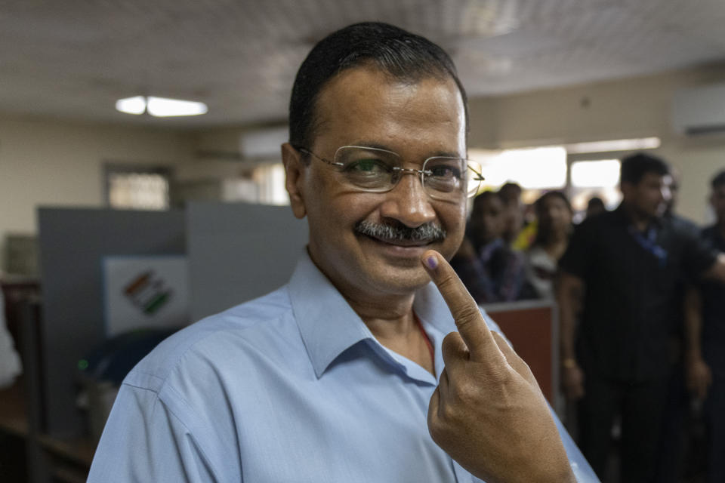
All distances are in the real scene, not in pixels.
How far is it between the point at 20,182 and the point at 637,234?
282 inches

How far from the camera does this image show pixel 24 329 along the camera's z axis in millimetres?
1917

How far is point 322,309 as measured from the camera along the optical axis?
2.75 feet

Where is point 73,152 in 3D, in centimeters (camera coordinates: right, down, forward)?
(-370, -114, 777)

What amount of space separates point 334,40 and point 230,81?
190 inches

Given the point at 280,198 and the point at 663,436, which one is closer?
the point at 663,436

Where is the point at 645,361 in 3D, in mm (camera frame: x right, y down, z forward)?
(1130, 481, 2420)

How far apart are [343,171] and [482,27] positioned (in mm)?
3465

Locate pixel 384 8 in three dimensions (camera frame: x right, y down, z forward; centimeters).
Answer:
(13, -138, 358)

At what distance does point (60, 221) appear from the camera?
1.82 m

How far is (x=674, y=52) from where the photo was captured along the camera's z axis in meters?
4.67

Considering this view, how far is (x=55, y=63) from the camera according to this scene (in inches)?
185

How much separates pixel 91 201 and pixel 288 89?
3.87 meters

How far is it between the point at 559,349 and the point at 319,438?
79.7 inches

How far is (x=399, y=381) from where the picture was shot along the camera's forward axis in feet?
2.70

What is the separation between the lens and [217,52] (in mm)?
4445

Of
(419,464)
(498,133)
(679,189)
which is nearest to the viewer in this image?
(419,464)

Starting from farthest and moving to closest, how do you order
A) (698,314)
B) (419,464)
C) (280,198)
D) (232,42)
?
(280,198) → (232,42) → (698,314) → (419,464)

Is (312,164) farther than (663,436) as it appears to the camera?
No

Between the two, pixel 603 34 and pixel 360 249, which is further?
pixel 603 34

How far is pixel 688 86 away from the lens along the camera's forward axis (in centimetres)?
528

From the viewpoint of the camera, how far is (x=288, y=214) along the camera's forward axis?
159 centimetres

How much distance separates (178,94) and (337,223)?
558 cm
